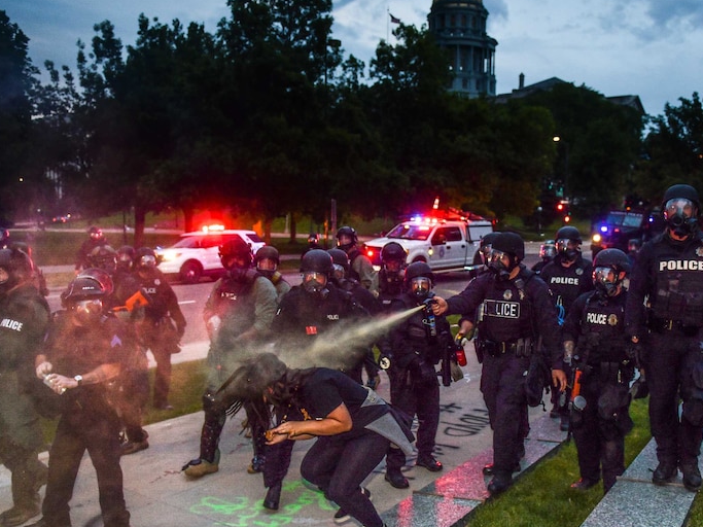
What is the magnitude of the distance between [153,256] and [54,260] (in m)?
24.0

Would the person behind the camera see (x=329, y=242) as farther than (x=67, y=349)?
Yes

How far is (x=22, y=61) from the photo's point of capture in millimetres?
20040

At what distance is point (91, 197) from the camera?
3385cm

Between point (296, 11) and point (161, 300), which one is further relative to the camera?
point (296, 11)

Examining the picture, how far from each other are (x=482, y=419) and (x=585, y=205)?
209 ft

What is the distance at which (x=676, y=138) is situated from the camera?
32.2 m

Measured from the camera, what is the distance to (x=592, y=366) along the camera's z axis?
5.31m

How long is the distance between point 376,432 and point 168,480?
2358mm

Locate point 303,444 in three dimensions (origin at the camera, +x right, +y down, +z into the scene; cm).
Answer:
(-48, 180, 680)

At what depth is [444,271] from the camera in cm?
2299

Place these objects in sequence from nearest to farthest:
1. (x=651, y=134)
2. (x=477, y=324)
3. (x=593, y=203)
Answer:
(x=477, y=324)
(x=651, y=134)
(x=593, y=203)

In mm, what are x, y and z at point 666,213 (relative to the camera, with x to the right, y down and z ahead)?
(2410, -382, 5298)

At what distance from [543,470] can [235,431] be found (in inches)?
124

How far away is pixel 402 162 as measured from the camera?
118 feet

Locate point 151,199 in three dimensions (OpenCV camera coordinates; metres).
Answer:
(-8.65, -2.78, 29.51)

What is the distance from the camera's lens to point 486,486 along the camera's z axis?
5.50 metres

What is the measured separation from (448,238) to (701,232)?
17.9 meters

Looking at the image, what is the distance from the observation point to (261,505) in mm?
5206

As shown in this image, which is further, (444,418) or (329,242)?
(329,242)

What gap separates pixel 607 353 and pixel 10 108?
18.4 metres

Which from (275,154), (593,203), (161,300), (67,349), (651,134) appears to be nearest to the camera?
(67,349)

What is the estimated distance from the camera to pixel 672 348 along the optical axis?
5.15m
